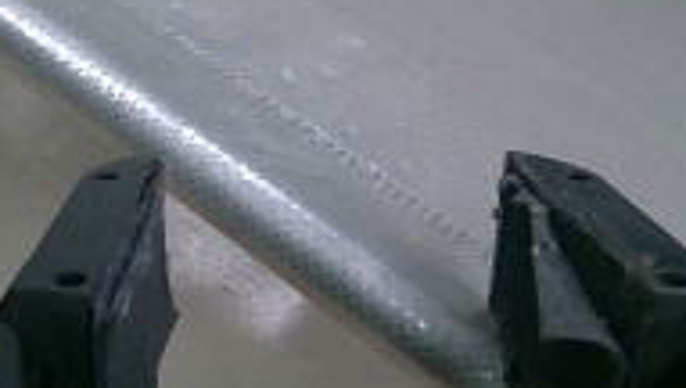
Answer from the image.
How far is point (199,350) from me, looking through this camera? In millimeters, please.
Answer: 300 millimeters
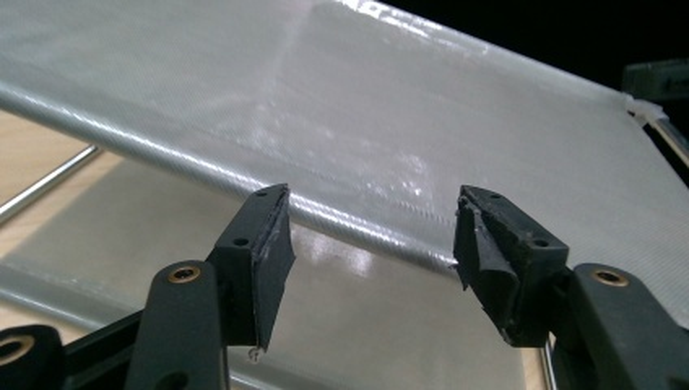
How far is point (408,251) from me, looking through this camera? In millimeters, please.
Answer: 113 millimeters
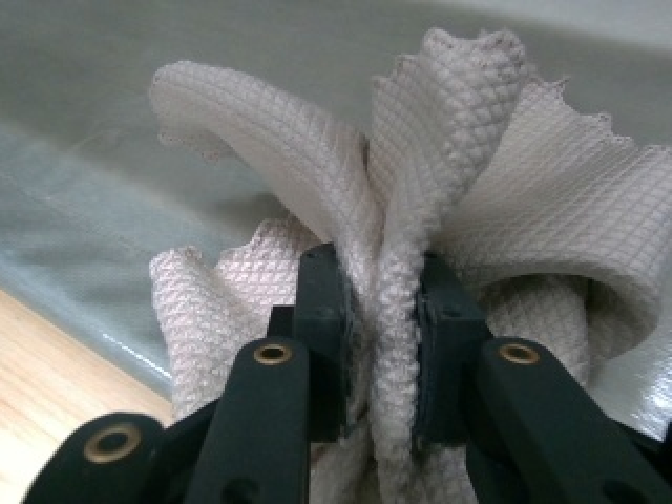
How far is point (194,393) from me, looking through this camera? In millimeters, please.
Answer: 91 millimeters
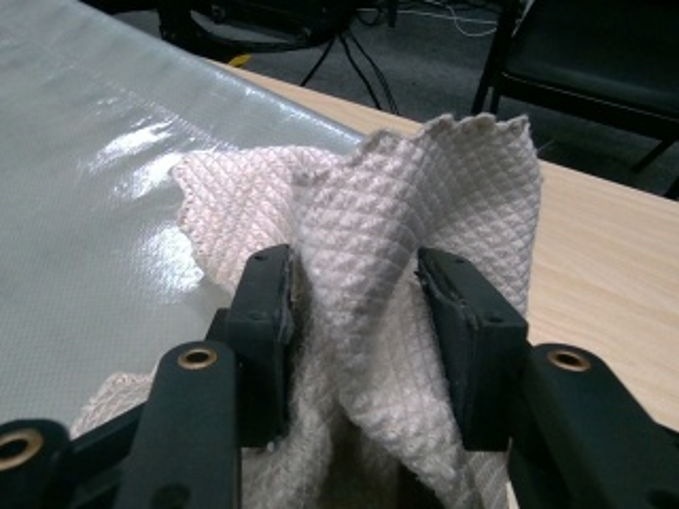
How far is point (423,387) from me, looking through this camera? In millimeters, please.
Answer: 83 millimeters
